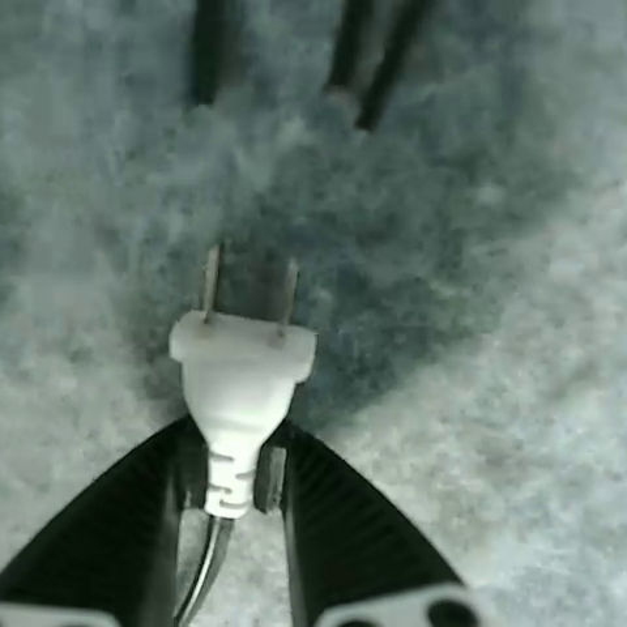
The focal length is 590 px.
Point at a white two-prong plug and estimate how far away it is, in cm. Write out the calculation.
Location: (238, 366)
Endpoints: (182, 365), (286, 413)
Size in the image = √((286 - 182)² + (413 - 365)²) = 115 px
Real size ≈ 2.0 cm
Depth = focal length · real size / size in the image = 590 · 2.0 / 115 = 10.3 cm
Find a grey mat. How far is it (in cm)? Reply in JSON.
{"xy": [523, 392], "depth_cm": 11.6}
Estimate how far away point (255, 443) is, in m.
0.103
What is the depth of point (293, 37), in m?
0.093
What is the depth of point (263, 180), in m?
0.101
